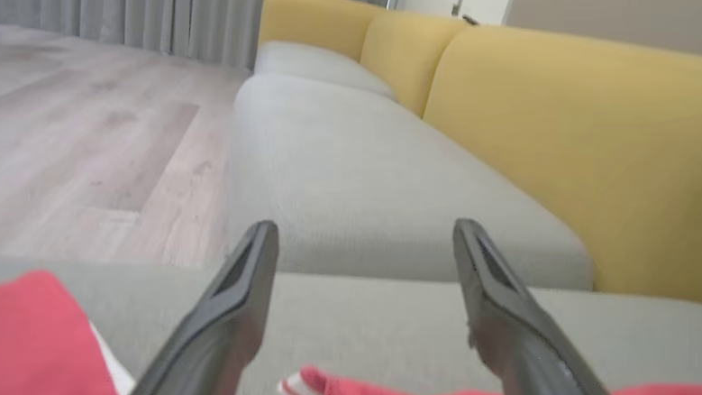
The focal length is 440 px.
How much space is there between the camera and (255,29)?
3.468m

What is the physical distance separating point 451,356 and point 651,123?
0.627 m

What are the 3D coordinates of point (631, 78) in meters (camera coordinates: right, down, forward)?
(0.515, -0.218, 0.785)

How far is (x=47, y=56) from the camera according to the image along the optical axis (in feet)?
8.271

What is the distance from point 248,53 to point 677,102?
3.291 meters

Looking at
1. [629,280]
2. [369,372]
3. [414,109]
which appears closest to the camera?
[369,372]

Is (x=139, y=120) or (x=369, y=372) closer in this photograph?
(x=369, y=372)

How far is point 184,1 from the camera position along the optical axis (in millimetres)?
3295

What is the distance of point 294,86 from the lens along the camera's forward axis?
130.6 cm

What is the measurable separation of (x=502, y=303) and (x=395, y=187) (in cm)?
62.7

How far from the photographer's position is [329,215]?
60.3cm

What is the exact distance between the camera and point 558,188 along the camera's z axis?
0.899m

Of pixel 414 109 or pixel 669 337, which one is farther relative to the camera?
pixel 414 109

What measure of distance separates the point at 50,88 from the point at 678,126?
230.9 cm

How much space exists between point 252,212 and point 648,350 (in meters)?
0.530

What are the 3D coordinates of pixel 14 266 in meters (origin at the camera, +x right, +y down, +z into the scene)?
(-0.272, 0.056, 0.353)

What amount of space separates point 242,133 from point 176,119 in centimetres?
107.5

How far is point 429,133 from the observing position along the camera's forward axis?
115.3 centimetres

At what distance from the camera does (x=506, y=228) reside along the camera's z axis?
688 millimetres

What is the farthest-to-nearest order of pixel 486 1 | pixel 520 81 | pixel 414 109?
1. pixel 486 1
2. pixel 414 109
3. pixel 520 81

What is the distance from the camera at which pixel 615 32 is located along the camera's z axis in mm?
1224

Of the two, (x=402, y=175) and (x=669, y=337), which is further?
(x=402, y=175)

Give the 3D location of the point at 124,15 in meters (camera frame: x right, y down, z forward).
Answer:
(-1.677, -1.348, 3.261)
